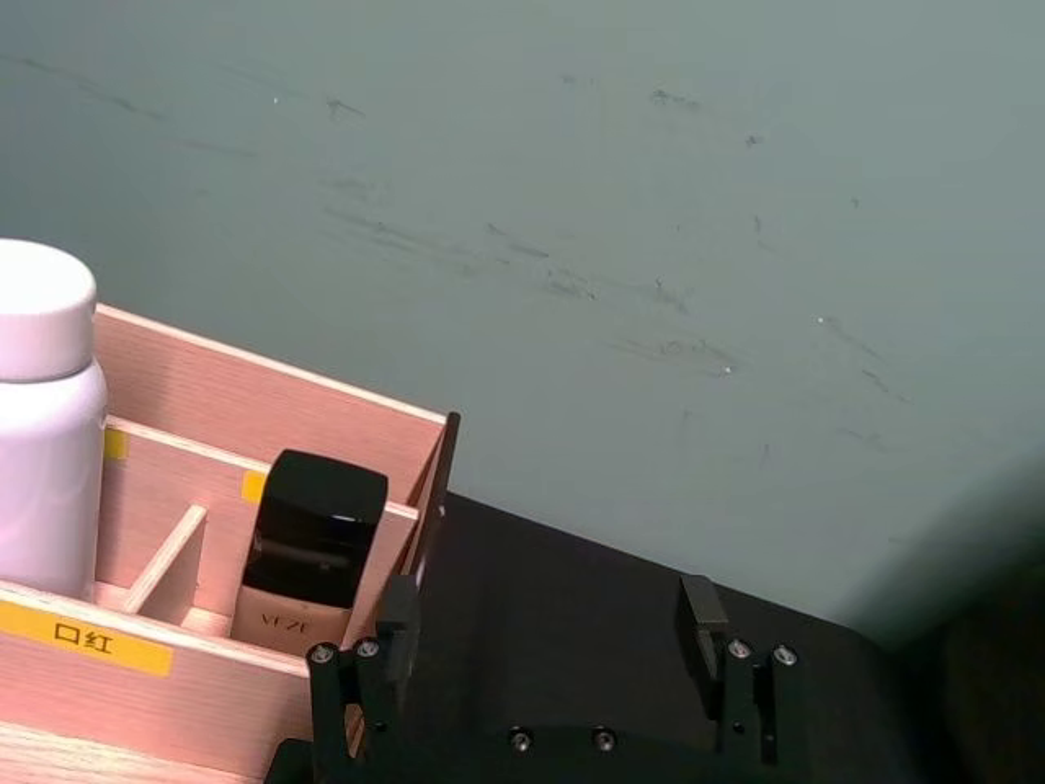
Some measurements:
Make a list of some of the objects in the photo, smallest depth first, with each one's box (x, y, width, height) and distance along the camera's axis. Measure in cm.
1. white bottle: [0, 238, 106, 363]; 17.6 cm
2. wooden organizer box: [0, 305, 459, 479]; 19.5 cm

